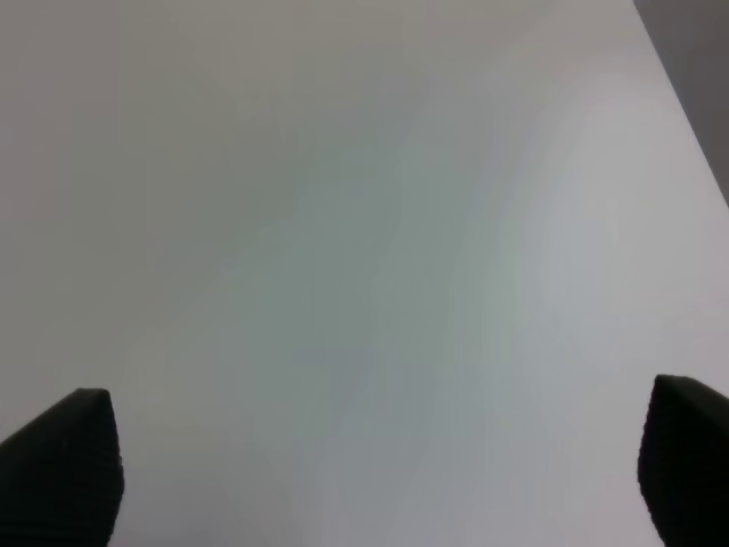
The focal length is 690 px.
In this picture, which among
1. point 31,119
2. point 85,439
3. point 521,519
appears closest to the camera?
point 85,439

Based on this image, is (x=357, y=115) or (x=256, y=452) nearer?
(x=256, y=452)

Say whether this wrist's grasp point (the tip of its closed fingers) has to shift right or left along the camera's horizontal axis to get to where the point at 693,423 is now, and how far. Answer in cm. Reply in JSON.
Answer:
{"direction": "right", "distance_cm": 4.4}

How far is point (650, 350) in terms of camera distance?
0.38m

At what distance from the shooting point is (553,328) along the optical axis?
15.21 inches

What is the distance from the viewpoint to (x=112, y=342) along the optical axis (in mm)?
358

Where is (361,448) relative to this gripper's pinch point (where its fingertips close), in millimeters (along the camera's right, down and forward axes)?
(-5, 54, 214)

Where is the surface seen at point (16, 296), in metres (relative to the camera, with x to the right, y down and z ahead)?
(-0.183, 0.012, 0.365)

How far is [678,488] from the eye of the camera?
0.346ft

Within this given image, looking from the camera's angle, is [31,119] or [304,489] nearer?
[304,489]

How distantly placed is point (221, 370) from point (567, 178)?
0.26 m

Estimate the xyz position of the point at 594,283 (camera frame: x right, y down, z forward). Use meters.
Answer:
(0.133, 0.005, 0.408)

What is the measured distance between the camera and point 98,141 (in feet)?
1.43

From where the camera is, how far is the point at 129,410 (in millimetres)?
106

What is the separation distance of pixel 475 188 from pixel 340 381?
0.17 m

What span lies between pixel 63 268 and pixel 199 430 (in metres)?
0.12

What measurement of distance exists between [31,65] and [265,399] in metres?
0.30

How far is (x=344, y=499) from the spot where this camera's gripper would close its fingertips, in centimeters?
21.1

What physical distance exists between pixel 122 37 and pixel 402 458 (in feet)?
1.21

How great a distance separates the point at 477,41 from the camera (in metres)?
0.55

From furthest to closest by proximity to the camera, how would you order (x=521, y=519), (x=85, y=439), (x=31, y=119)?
(x=31, y=119) > (x=521, y=519) > (x=85, y=439)

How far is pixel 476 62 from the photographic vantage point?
53.3cm

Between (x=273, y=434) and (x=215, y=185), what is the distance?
0.17 meters

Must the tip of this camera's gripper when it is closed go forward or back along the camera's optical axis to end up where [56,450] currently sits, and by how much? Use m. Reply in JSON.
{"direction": "back", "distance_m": 0.026}

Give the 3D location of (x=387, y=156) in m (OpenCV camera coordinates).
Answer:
(0.014, -0.078, 0.461)

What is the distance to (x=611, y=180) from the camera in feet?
1.52

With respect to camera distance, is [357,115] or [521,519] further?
[357,115]
